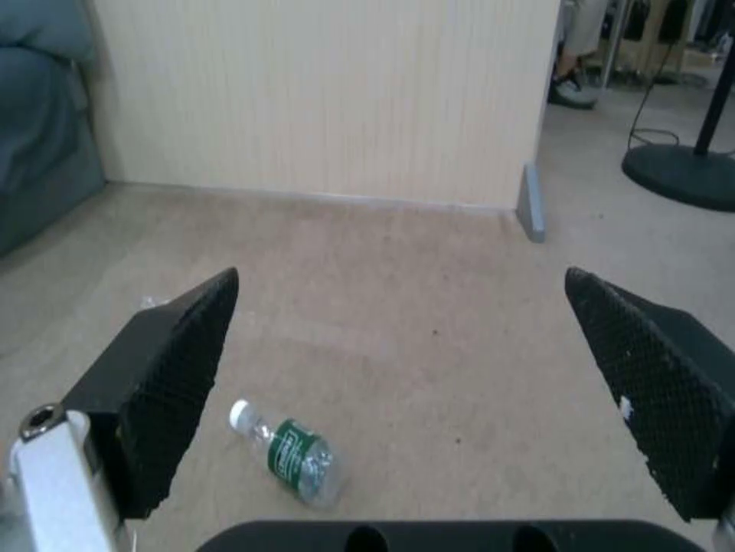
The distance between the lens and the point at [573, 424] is 54.0 centimetres.
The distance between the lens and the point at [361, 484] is 46.8 centimetres.
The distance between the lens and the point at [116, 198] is 105.7 centimetres.
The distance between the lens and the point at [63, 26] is 87.8 centimetres.
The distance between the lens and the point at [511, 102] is 90.8 centimetres.
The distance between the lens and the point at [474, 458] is 49.6 centimetres.
